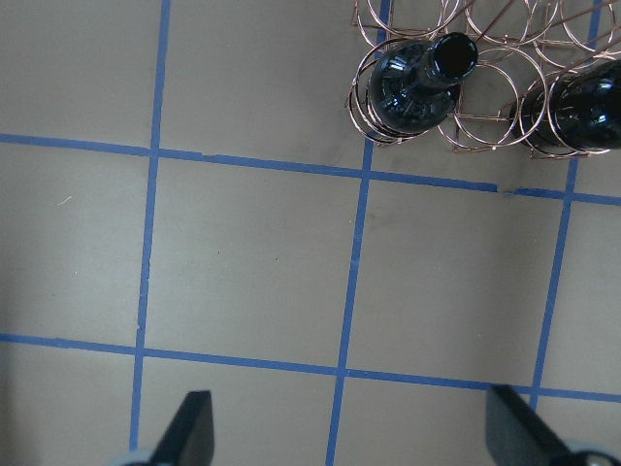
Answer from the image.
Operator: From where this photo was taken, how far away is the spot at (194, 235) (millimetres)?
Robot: ~530 mm
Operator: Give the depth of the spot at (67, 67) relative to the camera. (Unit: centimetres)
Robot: ~50.8 cm
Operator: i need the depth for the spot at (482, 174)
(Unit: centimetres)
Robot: ~52.3 cm
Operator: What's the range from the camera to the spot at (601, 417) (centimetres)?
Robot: ~55.6 cm
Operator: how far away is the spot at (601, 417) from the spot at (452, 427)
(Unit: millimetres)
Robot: ~186 mm
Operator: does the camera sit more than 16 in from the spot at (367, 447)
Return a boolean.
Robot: true
